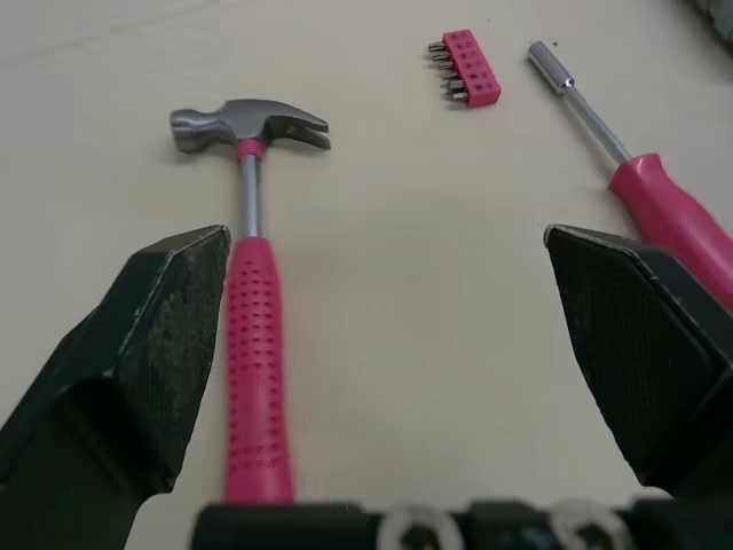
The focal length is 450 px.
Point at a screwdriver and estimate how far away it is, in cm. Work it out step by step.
Location: (668, 214)
Opposite edges: (615, 194), (657, 156)
Size in the image = √((657 − 615)² + (194 − 156)²) = 57 px
Physical size ≈ 2.3 cm
Distance = focal length × physical size / size in the image = 450 × 2.3 / 57 = 18.2 cm
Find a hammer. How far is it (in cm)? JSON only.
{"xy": [247, 125], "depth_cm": 21.6}
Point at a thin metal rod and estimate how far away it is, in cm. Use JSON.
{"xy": [247, 163], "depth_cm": 20.8}
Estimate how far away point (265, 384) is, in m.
0.155
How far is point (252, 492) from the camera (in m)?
0.137
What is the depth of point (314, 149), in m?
0.220
